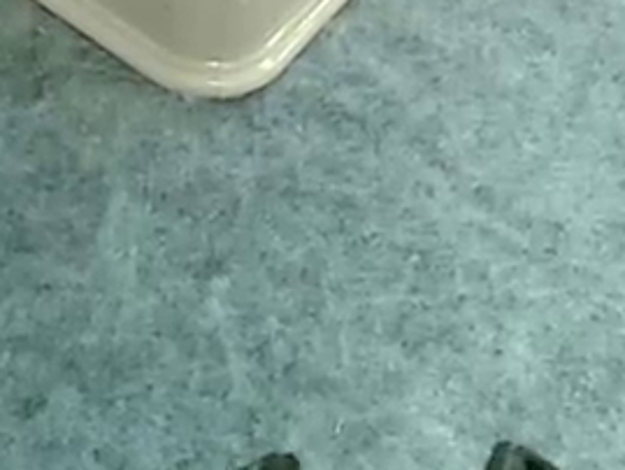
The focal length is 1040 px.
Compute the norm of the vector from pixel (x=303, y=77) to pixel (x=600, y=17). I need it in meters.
0.073
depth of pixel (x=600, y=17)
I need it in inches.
9.3
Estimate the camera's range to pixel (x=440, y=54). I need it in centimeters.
22.5
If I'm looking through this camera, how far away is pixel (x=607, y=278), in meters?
0.204
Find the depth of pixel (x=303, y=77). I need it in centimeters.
21.7
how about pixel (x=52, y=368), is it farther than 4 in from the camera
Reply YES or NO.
YES.
